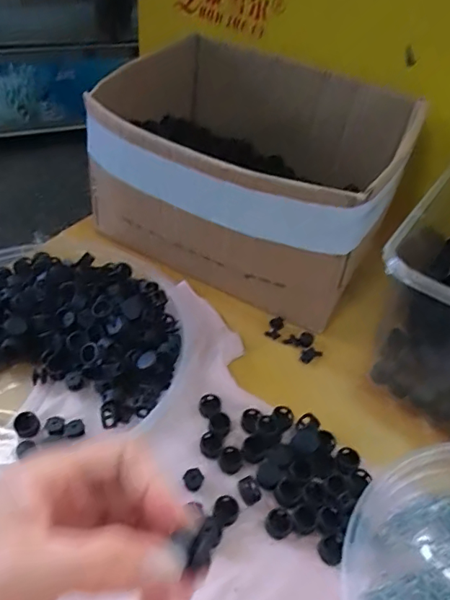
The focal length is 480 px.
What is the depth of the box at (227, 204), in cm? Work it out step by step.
Opposite edges: (84, 96), (380, 224)
Actual size ≈ 32.6 cm
Apparent size = √((380 − 84)² + (224 − 96)²) = 322 px
Depth = focal length × actual size ÷ apparent size = 480 × 32.6 ÷ 322 = 48.6 cm
